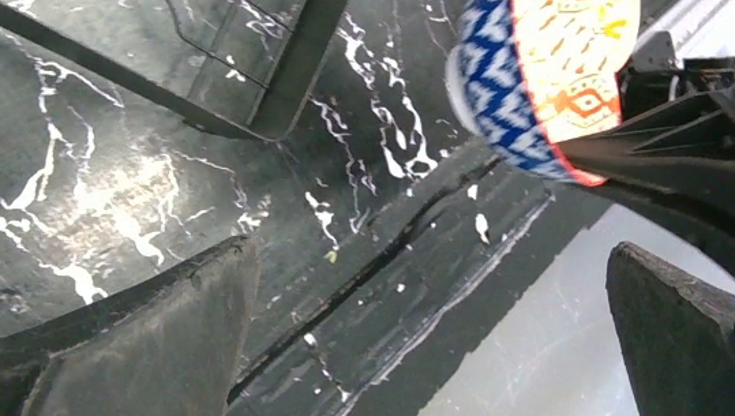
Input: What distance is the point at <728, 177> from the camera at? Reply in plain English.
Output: I'd estimate 21.1 cm.
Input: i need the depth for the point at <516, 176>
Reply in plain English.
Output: Estimated at 49.6 cm.
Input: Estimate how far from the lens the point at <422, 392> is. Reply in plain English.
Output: Looks like 45.8 cm.
